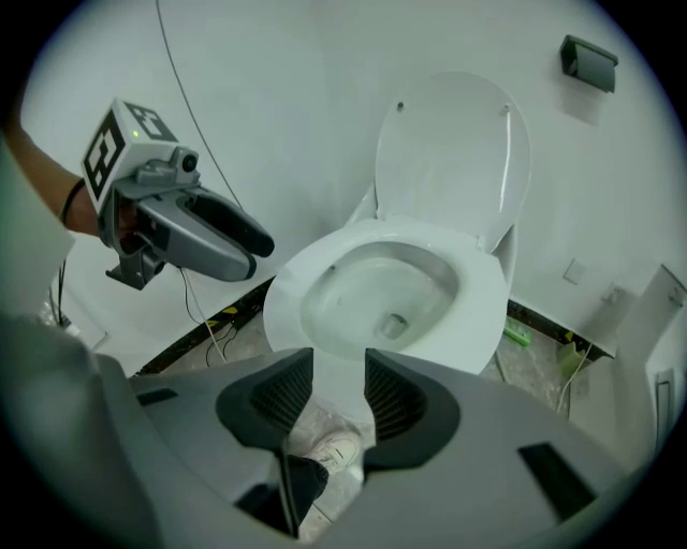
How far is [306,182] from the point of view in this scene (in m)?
0.831

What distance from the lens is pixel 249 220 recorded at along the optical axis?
0.507 feet

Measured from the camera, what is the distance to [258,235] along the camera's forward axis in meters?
0.156

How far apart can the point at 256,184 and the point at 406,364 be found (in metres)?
0.840

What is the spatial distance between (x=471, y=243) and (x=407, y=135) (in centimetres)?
31.8

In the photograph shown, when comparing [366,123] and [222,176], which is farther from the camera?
[366,123]

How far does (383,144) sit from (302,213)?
61.8 cm

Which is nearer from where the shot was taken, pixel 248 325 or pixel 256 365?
pixel 256 365

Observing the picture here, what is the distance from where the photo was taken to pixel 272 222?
769mm

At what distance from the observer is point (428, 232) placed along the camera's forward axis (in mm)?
363

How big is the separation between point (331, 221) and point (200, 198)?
38.75 inches

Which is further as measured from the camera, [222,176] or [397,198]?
[222,176]

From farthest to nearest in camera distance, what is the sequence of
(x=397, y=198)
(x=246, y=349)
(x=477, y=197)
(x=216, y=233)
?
(x=246, y=349)
(x=397, y=198)
(x=477, y=197)
(x=216, y=233)

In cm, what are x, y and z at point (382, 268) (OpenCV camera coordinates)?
(11.9, -1.1, 47.4)

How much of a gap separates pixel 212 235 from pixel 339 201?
105.9 centimetres

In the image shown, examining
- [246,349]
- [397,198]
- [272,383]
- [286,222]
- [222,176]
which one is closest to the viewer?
[272,383]

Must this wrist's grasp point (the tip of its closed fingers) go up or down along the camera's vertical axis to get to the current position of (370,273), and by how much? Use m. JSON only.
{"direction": "up", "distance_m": 0.048}

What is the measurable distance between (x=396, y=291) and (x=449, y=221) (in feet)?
0.799

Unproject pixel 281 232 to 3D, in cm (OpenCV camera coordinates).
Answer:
(-32.7, -21.5, 83.0)

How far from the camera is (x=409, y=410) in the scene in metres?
0.062

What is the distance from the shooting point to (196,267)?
0.094 m

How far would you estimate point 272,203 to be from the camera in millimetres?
732

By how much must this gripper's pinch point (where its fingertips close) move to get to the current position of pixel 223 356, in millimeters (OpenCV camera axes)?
(-544, 339, 498)

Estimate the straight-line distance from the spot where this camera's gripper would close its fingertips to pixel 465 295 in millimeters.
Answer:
246

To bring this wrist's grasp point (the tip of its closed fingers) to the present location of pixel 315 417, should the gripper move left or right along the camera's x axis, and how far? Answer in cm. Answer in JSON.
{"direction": "left", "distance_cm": 8.7}

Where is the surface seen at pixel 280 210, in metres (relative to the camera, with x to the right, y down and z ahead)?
(-0.321, -0.319, 0.782)

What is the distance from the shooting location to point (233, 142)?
1.588 ft
